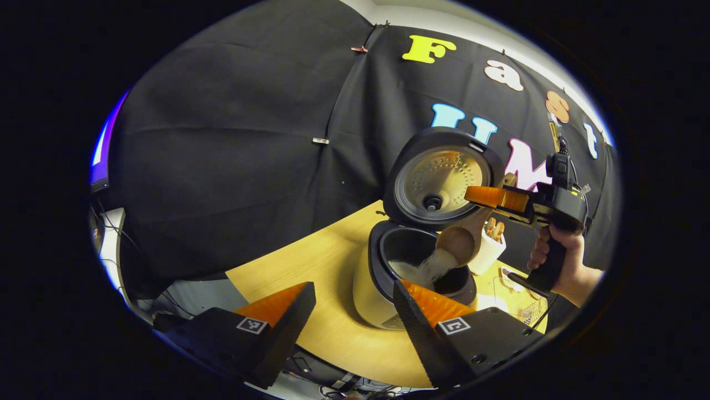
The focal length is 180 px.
**Question:** Quick one: depth of point (380,195)?
A. 51.0 cm B. 89.8 cm
**Answer:** B

**Question:** the depth at the rice cooker located at (388,266)?
A. 37.4 cm B. 55.9 cm C. 25.0 cm D. 83.7 cm
**Answer:** C

**Question:** How far would I have to move to get from point (370,235) to the rice cooker located at (388,266) in a straight line?
A. 4.1 cm B. 18.8 cm C. 40.4 cm D. 8.7 cm
**Answer:** D

**Question:** What's the depth of point (250,274) in this frame?
A. 15.8 cm B. 28.4 cm
**Answer:** B

**Question:** Distance of point (322,333) from the lens?
A. 34.6 cm B. 22.6 cm
**Answer:** B

**Question:** So which is further, point (397,97) or point (414,177)?
A. point (397,97) B. point (414,177)
**Answer:** A

